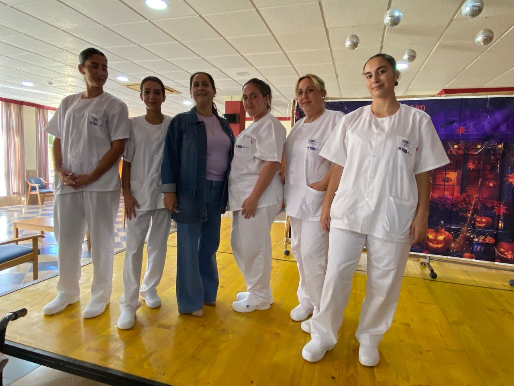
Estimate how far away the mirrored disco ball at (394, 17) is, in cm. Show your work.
Edges: (383, 17), (402, 17)
True size ≈ 18.5 cm
Apparent size = 402 − 383 = 19 px
Focal length ≈ 310 px
Depth = focal length × true size ÷ apparent size = 310 × 18.5 ÷ 19 = 301.8 cm
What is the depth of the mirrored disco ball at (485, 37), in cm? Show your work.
Edges: (475, 37), (493, 37)
True size ≈ 21.6 cm
Apparent size = 493 − 475 = 18 px
Depth = focal length × true size ÷ apparent size = 310 × 21.6 ÷ 18 = 372.0 cm
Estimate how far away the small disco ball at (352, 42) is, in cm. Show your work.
Edges: (352, 34), (352, 50)
True size ≈ 20.4 cm
Apparent size = 50 − 34 = 16 px
Depth = focal length × true size ÷ apparent size = 310 × 20.4 ÷ 16 = 395.2 cm
